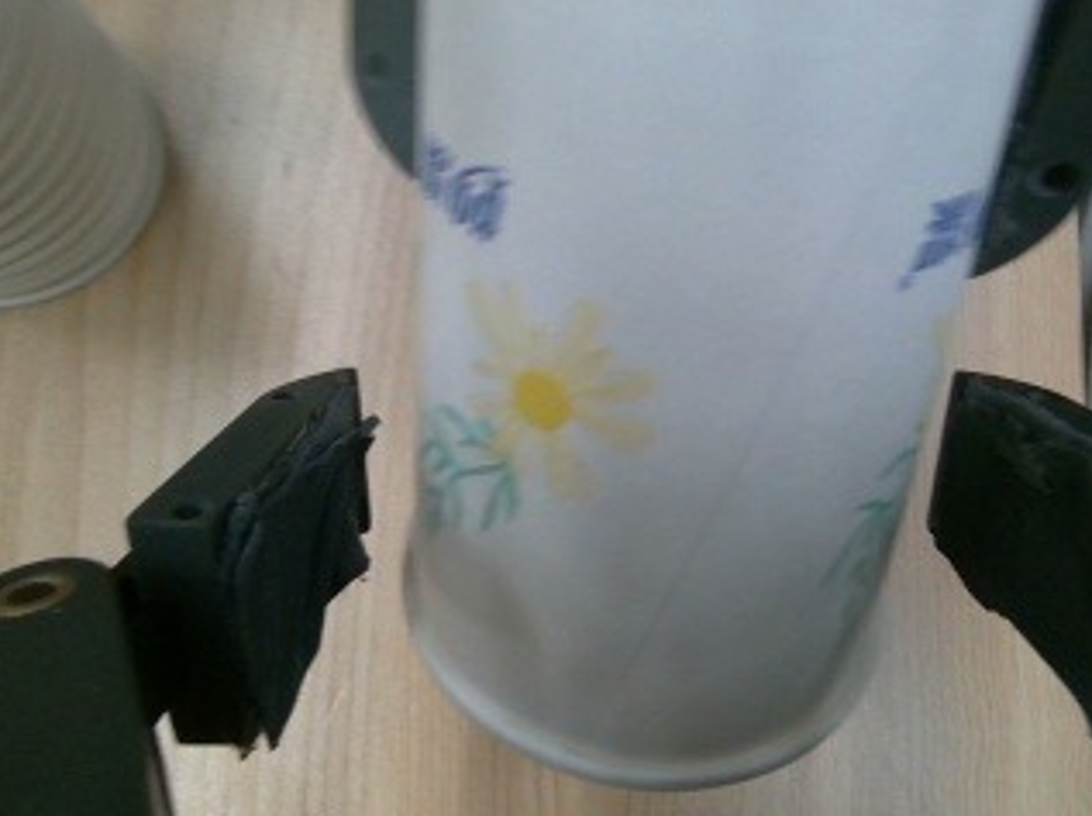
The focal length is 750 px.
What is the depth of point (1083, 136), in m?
0.072
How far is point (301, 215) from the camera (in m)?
0.180
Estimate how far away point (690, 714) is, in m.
0.082
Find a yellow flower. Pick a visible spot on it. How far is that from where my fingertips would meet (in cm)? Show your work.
Where the fingertips would meet: at (641, 416), depth ≈ 11.2 cm
Yellow flower: at (563, 387), depth ≈ 6.0 cm
Ahead = object depth − fingertip depth = 6.0 − 11.2 = -5.2 cm
Right of the fingertips ≈ -1.1 cm
Down from the fingertips ≈ -0.3 cm
Total distance = √(ahead² + right² + down²) = √((-5.2)² + (-1.1)² + (-0.3)²) = 5.3 cm
